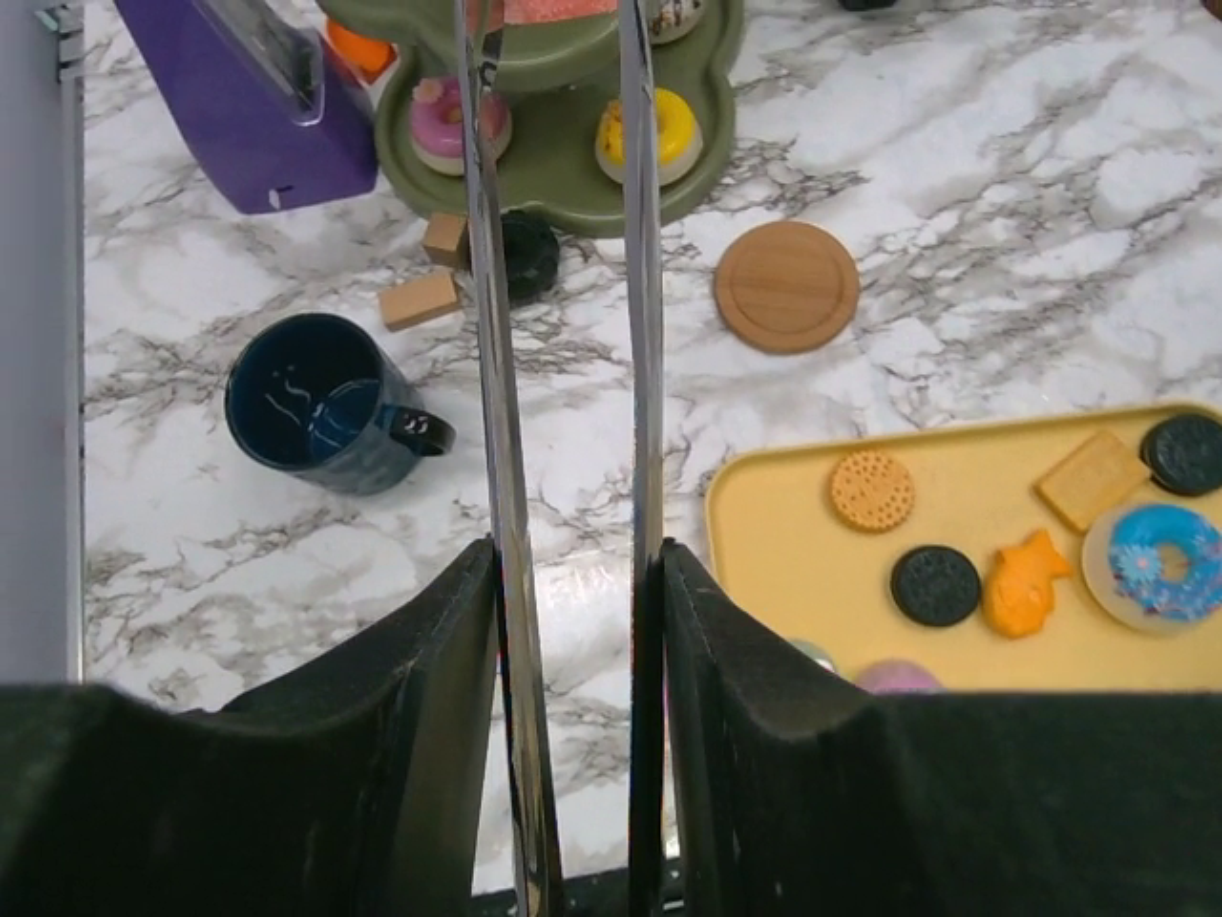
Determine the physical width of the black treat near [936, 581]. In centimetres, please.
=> 4.8 centimetres
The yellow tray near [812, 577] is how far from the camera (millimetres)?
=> 427 millimetres
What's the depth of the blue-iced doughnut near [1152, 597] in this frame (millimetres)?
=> 377 millimetres
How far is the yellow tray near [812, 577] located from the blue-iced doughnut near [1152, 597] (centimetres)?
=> 16.9 centimetres
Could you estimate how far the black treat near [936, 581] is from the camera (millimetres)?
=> 408 millimetres
